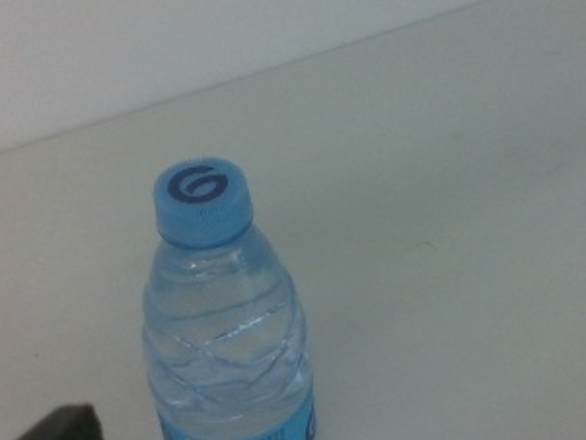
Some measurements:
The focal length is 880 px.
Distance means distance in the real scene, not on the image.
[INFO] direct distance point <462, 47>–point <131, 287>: 321 mm
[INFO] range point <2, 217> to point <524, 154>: 326 mm
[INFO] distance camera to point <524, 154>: 560 mm
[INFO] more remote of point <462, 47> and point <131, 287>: point <462, 47>
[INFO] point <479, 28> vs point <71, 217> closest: point <71, 217>
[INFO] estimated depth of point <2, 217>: 548 mm
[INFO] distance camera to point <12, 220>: 545 mm
